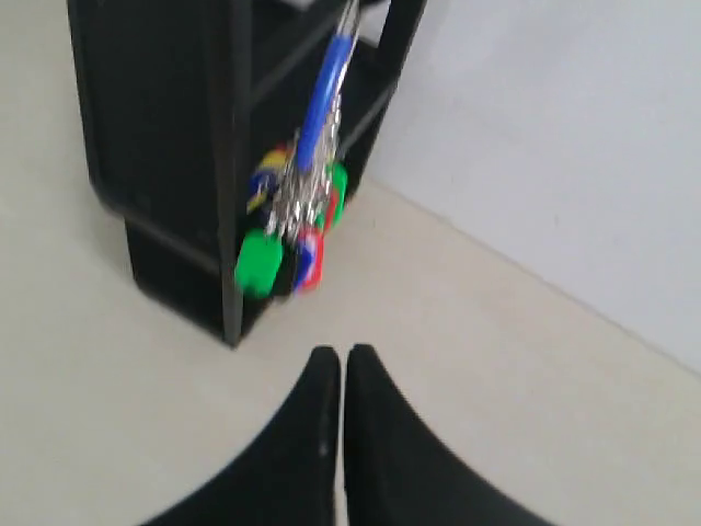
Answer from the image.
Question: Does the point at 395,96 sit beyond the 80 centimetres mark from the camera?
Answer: No

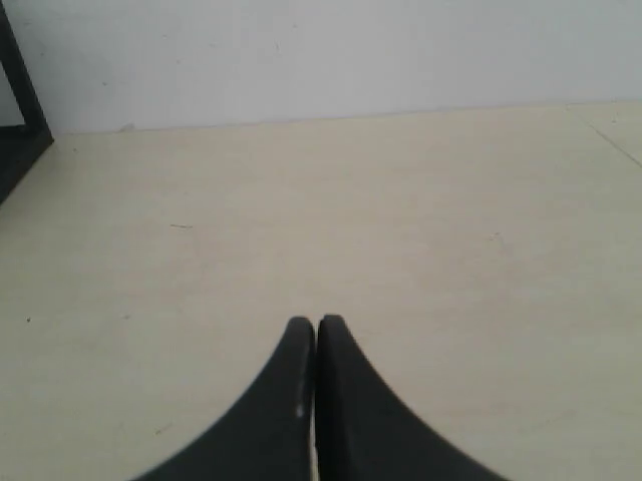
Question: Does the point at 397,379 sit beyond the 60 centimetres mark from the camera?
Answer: No

